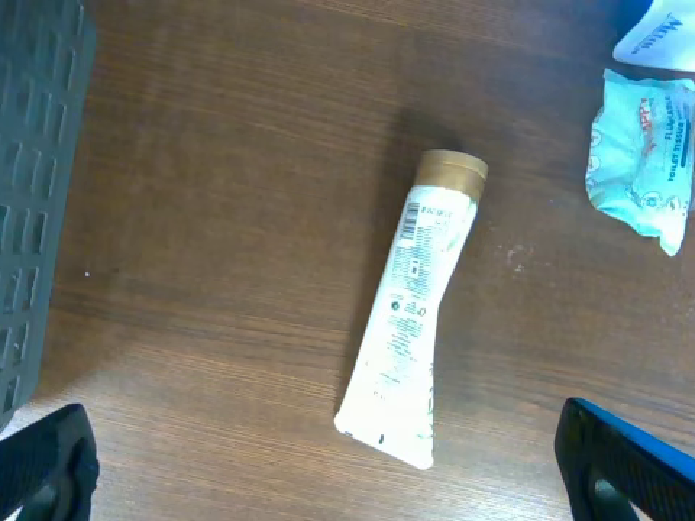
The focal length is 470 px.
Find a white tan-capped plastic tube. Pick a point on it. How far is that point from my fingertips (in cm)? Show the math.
Where the fingertips would meet: pixel (323, 428), depth ≈ 9.5 cm
White tan-capped plastic tube: pixel (387, 407), depth ≈ 32.4 cm
Ahead = object depth - fingertip depth = 32.4 - 9.5 = 22.9 cm
Right of the fingertips ≈ 4.1 cm
Down from the fingertips ≈ 6.7 cm
Total distance = sqrt(ahead^2 + right^2 + down^2) = sqrt(22.9^2 + 4.1^2 + 6.7^2) = 24.2 cm
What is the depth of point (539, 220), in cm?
36.0
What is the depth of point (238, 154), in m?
0.356
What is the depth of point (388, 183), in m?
0.358
